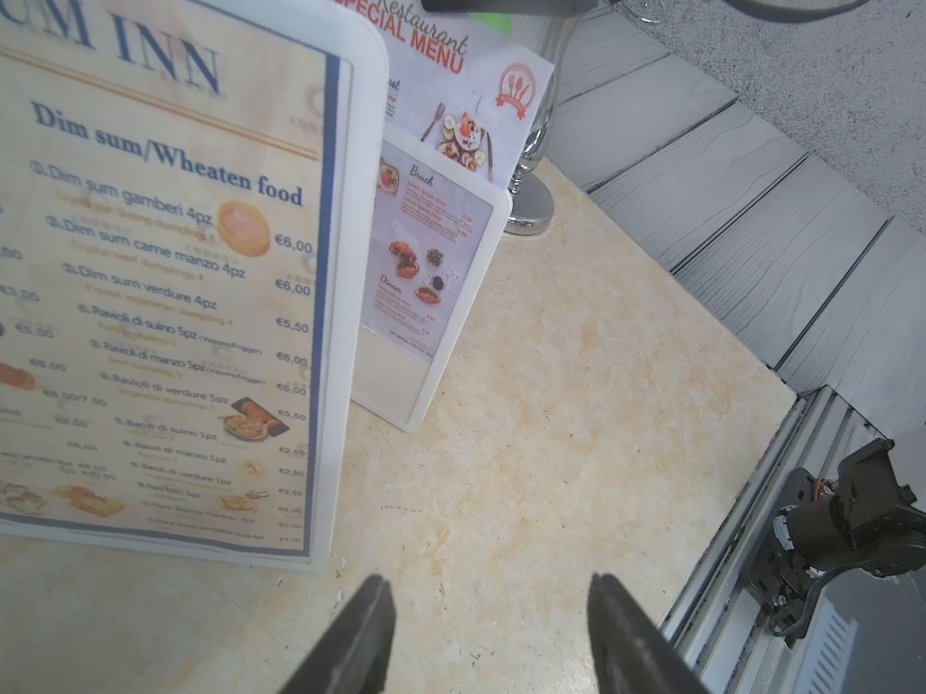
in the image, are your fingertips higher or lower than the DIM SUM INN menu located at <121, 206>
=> lower
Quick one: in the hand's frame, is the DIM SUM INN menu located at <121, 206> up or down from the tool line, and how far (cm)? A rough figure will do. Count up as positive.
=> 7
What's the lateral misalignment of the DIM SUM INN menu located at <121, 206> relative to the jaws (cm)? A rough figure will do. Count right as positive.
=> -13
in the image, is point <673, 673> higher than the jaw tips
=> no
